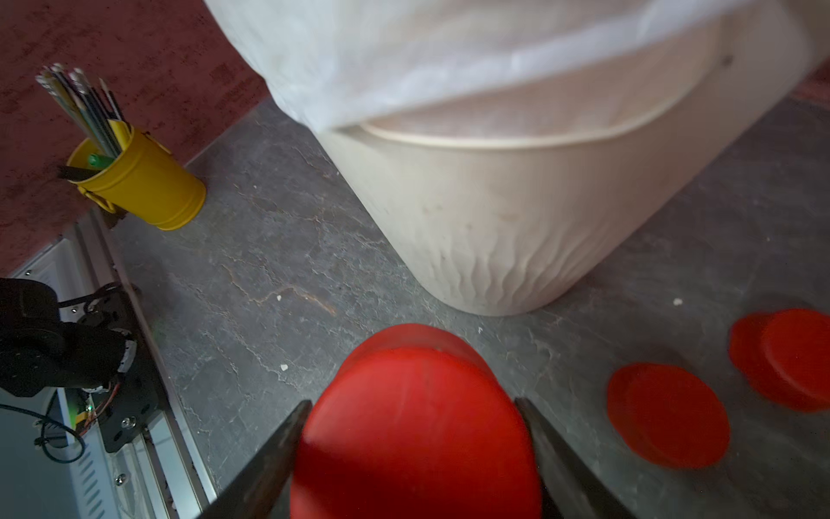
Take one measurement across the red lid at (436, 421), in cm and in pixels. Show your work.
True size ≈ 5.8 cm
Opposite edges: (307, 421), (523, 421)
Size in the image = 523 - 307 = 216 px
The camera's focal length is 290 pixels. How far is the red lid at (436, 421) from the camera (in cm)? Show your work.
Distance = focal length * true size / size in the image = 290 * 5.8 / 216 = 7.8 cm
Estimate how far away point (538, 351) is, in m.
0.28
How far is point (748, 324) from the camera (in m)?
0.24
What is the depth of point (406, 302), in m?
0.33
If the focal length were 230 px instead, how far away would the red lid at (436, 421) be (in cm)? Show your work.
Distance = focal length * true size / size in the image = 230 * 5.8 / 216 = 6.2 cm
